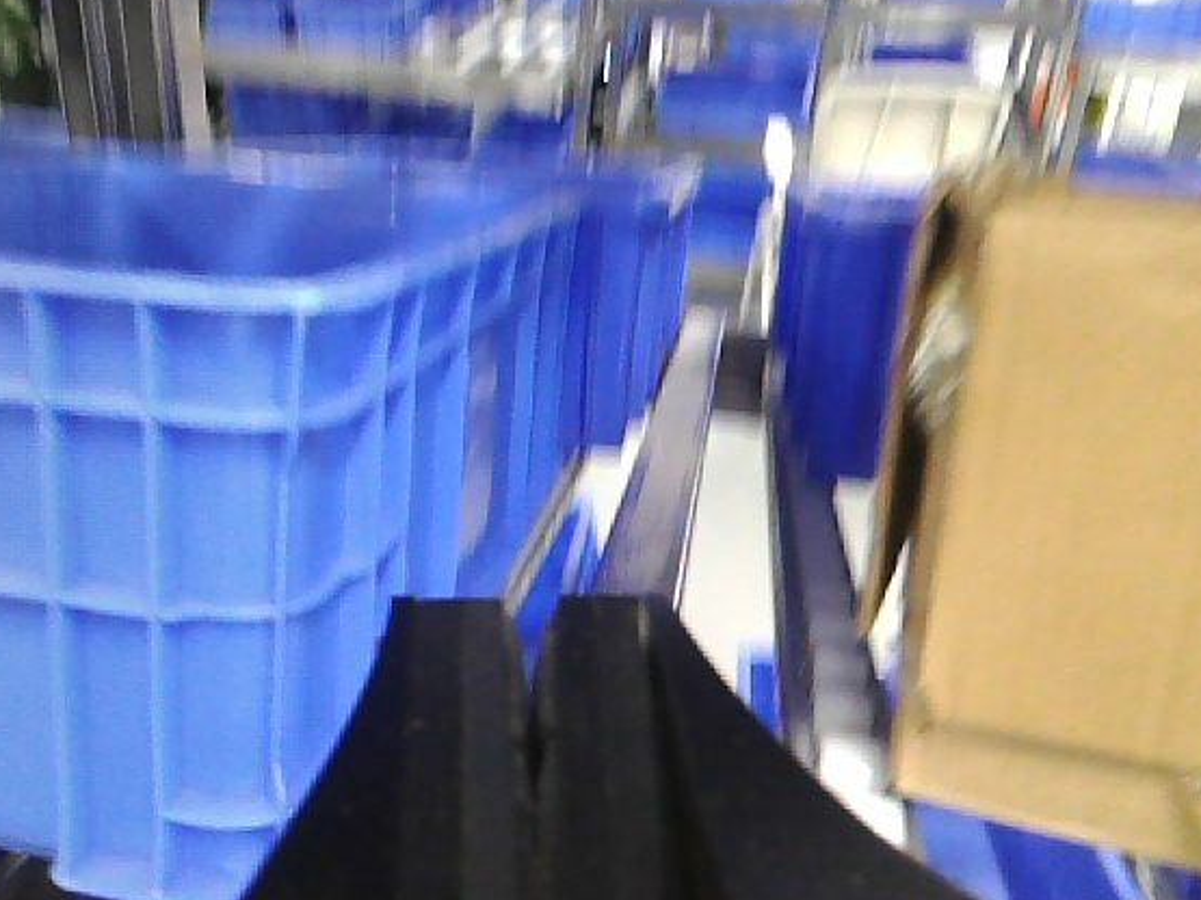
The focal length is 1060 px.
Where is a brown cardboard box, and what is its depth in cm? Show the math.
Pixel: (1067, 505)
Opposite edges: (1040, 176), (1040, 829)
Apparent span = 829 - 176 = 653 px
Real span ≈ 19.6 cm
Distance = focal length * real span / apparent span = 1060 * 19.6 / 653 = 31.8 cm
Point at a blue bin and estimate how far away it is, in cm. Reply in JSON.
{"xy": [163, 461], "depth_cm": 23.1}
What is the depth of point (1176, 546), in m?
0.289
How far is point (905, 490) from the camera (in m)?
0.340
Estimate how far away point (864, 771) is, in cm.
36.0
